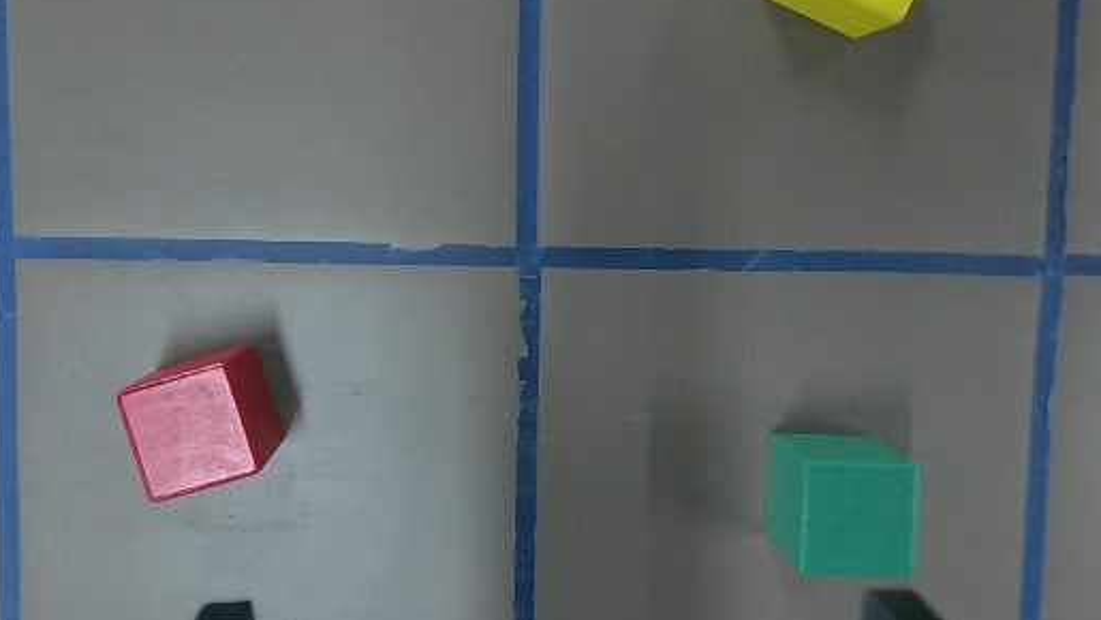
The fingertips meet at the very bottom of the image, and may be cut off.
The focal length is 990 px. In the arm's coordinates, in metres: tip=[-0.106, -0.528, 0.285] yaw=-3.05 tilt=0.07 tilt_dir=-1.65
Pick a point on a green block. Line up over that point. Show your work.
Green block: at (841, 488)
Going straight down, the gripper lands at: (498, 358)
Offset right in the image ≈ 0.141 m
Offset up in the image ≈ -0.052 m
Image right, in the arm's axes = (cos(yaw), sin(yaw)) = (cos(-3.05), sin(-3.05)) = (-0.996, -0.091)
Image up, in the arm's axes = (-sin(yaw), cos(yaw)) = (0.091, -0.996)
Move = offset right × image right + offset up × image up = 0.141 × (-0.996, -0.091) + (-0.052) × (0.091, -0.996) = (-0.145, 0.039) m
Goal = tip + move = (-0.106, -0.528) + (-0.145, 0.039) = (-0.251, -0.489) m
Distance to move = √((-0.145)² + 0.039²) = 0.150 m
Lined up before moving (within 0.02 m)? 0.150 ≥ 0.02, so no
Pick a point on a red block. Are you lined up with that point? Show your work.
Red block: at (204, 428)
Going straight down, the gripper lands at: (498, 358)
Offset right in the image ≈ -0.123 m
Offset up in the image ≈ -0.020 m
Image right, in the arm's axes = (cos(yaw), sin(yaw)) = (cos(-3.05), sin(-3.05)) = (-0.996, -0.091)
Image up, in the arm's axes = (-sin(yaw), cos(yaw)) = (0.091, -0.996)
Move = offset right × image right + offset up × image up = -0.123 × (-0.996, -0.091) + (-0.020) × (0.091, -0.996) = (0.121, 0.031) m
Goal = tip + move = (-0.106, -0.528) + (0.121, 0.031) = (0.015, -0.497) m
Distance to move = √(0.121² + 0.031²) = 0.125 m
Lined up (within 0.02 m)? 0.125 ≥ 0.02, so no
